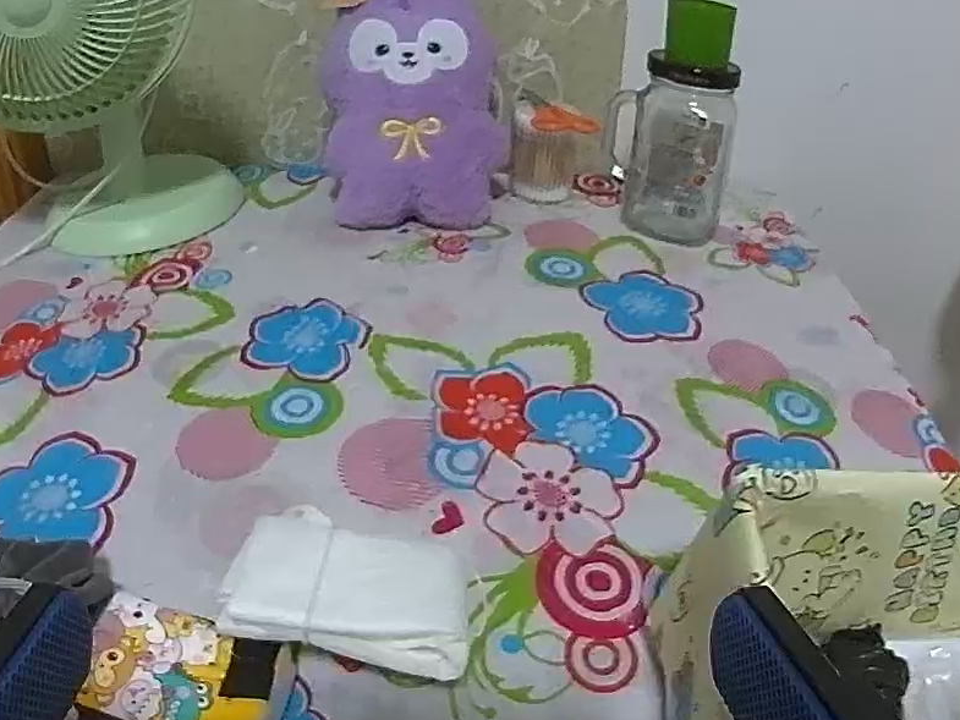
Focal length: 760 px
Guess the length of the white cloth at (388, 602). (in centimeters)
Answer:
8.5 centimetres
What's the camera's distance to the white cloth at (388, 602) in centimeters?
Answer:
25.2 centimetres
